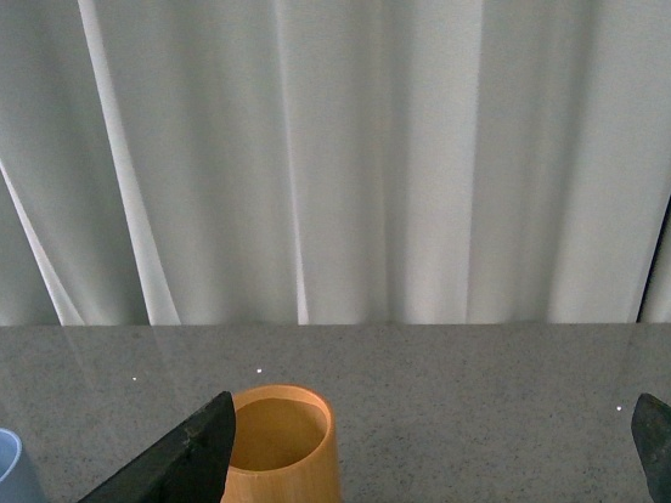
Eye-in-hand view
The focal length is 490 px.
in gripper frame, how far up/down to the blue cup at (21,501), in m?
Down: 0.204m

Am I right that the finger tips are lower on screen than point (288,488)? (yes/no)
No

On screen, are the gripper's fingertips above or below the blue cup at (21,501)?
Above

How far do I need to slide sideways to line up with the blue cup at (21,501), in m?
Left: 0.248m

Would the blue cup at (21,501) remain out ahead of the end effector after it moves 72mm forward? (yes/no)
Yes

